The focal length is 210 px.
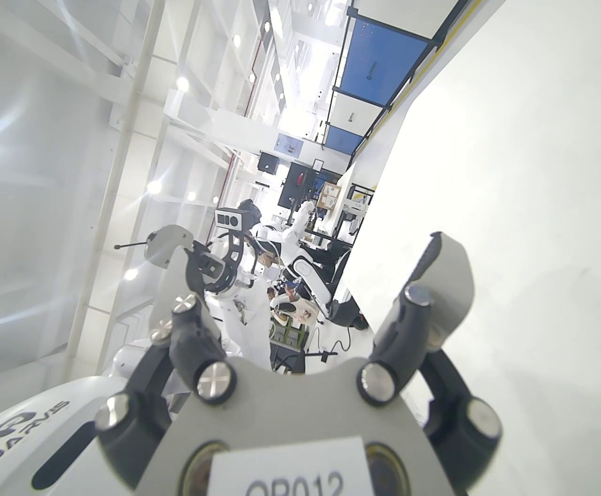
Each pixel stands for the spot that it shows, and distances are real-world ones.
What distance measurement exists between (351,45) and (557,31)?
128.83 inches

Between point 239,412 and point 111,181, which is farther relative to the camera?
point 111,181

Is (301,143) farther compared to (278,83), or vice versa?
(278,83)

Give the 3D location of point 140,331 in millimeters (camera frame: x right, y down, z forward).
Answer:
(-3074, 1744, 3657)

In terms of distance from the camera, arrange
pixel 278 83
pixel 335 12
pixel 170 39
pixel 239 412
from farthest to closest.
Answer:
pixel 278 83
pixel 335 12
pixel 170 39
pixel 239 412

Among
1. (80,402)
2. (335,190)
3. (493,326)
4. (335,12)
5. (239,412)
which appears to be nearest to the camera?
(239,412)

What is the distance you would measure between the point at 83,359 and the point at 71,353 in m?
0.168

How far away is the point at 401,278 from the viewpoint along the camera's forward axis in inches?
14.20

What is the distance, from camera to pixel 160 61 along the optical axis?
2.761 m

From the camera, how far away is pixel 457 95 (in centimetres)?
37.6

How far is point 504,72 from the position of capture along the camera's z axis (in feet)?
0.903

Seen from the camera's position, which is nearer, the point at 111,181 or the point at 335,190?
the point at 335,190

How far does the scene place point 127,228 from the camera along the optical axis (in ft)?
9.601

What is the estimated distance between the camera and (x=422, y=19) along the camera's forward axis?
7.022ft

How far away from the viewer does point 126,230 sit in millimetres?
2929

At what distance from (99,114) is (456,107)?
380.6 centimetres

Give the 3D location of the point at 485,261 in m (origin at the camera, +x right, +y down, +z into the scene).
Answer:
(0.172, 0.030, 0.211)

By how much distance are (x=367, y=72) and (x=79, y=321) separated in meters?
5.362

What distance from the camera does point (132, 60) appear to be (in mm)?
2658

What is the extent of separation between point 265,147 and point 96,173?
92.28 inches

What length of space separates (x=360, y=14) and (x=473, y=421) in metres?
3.345

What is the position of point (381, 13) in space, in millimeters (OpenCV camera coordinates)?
(702, -2325, 2217)

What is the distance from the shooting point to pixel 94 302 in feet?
9.817
